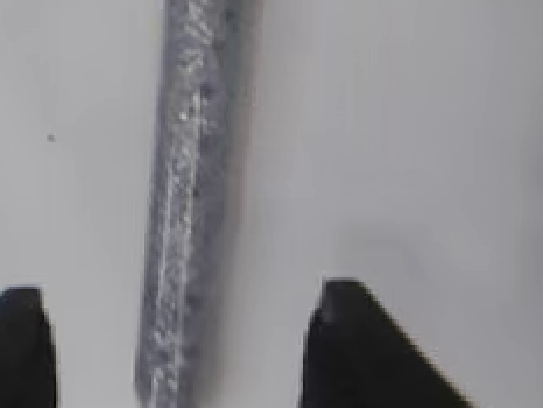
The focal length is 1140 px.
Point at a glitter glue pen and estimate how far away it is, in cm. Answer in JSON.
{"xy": [196, 122], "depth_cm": 20.0}
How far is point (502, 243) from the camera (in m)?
0.199
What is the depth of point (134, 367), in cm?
22.9
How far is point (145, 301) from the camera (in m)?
0.212
